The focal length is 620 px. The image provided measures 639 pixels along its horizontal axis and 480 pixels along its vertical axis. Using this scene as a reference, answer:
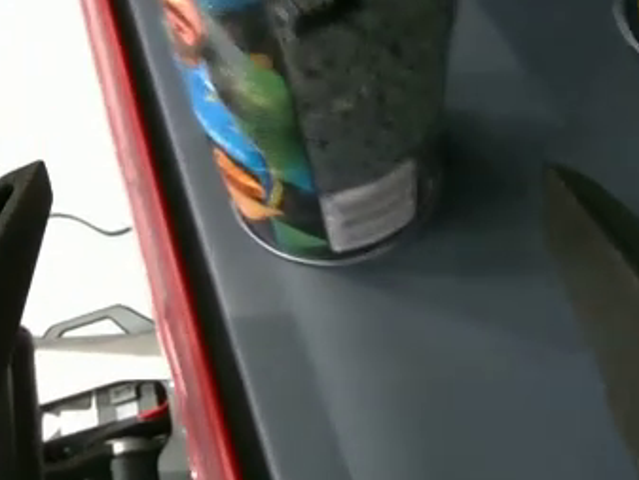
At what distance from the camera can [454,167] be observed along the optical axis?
207 millimetres

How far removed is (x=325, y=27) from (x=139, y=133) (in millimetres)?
155

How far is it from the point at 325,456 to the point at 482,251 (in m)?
0.076

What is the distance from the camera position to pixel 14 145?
55.34 inches

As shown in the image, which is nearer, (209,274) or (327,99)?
(327,99)

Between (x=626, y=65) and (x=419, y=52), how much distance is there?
0.126 meters

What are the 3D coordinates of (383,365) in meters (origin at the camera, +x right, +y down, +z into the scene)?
(0.018, 0.036, 0.186)

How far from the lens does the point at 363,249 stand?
0.186 metres

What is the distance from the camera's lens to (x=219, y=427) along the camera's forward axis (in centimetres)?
18.7

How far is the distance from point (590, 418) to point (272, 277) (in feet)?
0.316

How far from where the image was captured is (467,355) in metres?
0.184

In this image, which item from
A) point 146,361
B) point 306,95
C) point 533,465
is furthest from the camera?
point 146,361

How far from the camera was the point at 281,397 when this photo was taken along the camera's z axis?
0.613 feet

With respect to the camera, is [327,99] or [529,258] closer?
[327,99]

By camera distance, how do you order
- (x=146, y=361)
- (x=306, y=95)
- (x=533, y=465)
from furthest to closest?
(x=146, y=361) > (x=533, y=465) > (x=306, y=95)

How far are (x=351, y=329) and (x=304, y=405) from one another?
0.026 metres

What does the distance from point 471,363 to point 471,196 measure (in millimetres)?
52

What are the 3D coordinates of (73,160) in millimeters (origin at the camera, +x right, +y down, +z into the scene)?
(-569, -181, 1360)

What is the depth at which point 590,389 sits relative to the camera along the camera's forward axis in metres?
0.177

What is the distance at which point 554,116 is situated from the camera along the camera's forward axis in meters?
0.209

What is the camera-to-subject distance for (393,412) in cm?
18.1

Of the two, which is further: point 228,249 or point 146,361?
point 146,361

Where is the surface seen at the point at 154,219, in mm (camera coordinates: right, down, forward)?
(-61, -7, 223)
